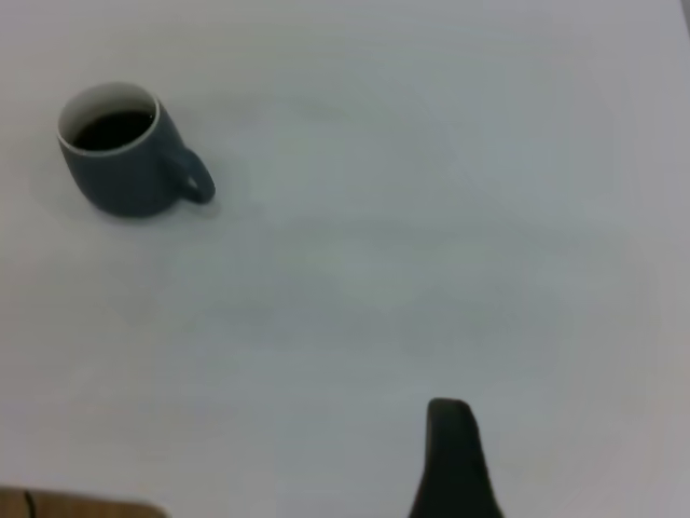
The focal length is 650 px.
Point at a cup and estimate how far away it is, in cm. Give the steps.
Position in the image: (125, 166)
Edge pixels: (81, 191), (175, 126)
Span in pixels = sqrt((175 - 81)^2 + (191 - 126)^2) = 114 px
Actual span: about 9.3 cm
Depth = focal length * actual span / span in pixels = 650 * 9.3 / 114 = 53.0 cm
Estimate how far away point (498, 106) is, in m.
0.64
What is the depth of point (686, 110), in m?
0.63
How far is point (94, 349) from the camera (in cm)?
50.7
